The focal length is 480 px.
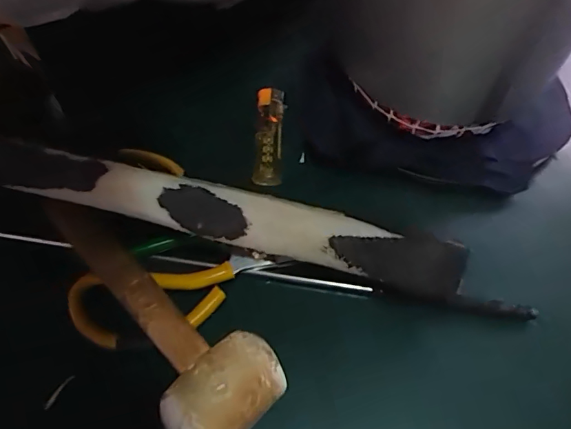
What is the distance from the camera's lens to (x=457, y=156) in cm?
35.6

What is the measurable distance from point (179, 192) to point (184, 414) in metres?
0.12

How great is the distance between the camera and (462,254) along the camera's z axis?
286 millimetres

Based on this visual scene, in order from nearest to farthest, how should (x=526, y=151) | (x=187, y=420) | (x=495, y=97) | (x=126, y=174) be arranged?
(x=187, y=420) < (x=126, y=174) < (x=495, y=97) < (x=526, y=151)

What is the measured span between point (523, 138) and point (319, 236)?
0.628ft

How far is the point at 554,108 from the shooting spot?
1.268 ft

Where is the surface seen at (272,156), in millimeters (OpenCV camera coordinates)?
(-10, -43, 359)

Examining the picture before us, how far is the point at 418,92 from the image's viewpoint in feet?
1.11

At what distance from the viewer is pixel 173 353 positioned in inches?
10.00

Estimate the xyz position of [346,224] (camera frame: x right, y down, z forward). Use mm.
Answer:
(36, 6, 288)

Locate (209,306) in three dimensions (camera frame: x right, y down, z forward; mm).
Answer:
(-45, 54, 282)

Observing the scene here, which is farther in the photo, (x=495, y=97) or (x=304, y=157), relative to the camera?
(x=304, y=157)

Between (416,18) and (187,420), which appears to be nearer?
(187,420)

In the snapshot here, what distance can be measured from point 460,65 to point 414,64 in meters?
0.03

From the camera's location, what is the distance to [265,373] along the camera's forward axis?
0.791ft

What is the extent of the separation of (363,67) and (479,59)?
0.08 metres

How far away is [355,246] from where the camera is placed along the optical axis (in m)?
0.28

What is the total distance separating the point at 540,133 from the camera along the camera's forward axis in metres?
0.37

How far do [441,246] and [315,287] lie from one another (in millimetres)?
82

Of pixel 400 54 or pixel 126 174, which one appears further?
pixel 400 54

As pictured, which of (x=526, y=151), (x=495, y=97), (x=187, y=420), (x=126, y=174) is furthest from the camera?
(x=526, y=151)

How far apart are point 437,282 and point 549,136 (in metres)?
0.17

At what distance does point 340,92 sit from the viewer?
1.237 ft
